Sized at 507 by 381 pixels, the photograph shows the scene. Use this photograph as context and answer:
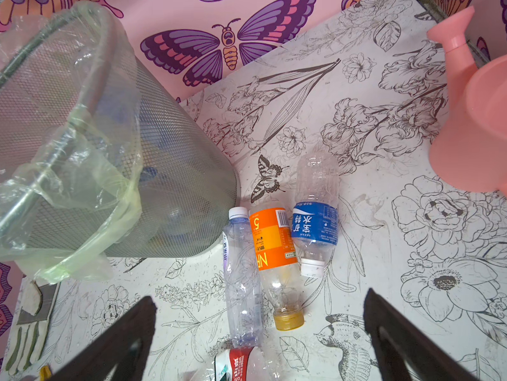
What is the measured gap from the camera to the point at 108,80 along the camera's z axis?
0.168 meters

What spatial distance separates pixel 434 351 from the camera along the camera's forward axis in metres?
0.063

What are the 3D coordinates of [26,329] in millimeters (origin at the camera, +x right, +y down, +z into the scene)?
(-537, 306, 530)

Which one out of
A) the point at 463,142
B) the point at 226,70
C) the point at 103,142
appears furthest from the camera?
the point at 226,70

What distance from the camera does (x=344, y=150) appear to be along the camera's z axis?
1.181ft

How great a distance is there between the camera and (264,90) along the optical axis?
476 mm

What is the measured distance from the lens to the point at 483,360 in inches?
8.92

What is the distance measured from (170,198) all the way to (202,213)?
0.070 metres

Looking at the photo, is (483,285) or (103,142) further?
(483,285)

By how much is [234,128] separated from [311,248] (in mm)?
303

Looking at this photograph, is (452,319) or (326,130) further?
(326,130)

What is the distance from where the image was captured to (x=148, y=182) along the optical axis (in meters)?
0.228

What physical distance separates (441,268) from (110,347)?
0.343 meters

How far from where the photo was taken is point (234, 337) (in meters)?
0.313

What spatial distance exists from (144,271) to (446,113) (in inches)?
23.55

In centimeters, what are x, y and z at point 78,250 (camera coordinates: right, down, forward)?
(-15.0, 4.8, 18.9)

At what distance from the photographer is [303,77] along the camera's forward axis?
0.442m
